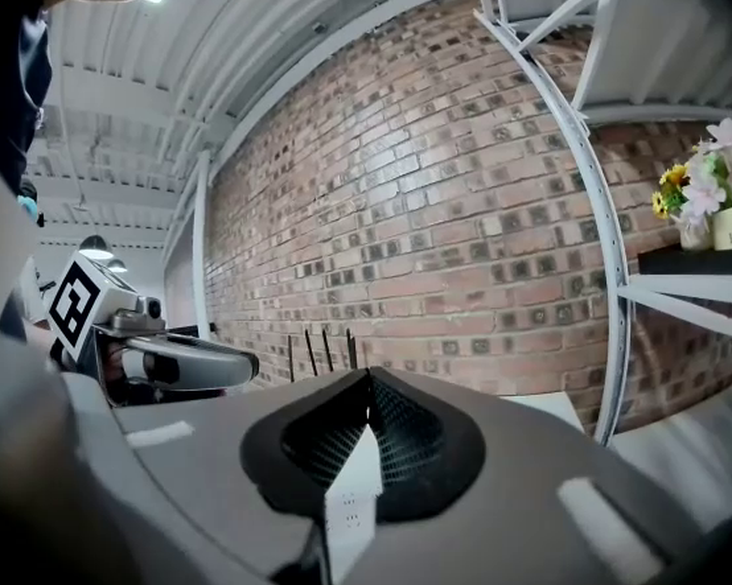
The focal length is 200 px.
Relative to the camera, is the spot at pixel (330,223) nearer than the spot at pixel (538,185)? nope
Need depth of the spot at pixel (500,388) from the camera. 44.6 cm
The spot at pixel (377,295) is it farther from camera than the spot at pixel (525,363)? yep
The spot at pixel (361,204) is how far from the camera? 62.1 cm
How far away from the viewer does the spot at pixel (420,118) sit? 47.1 cm
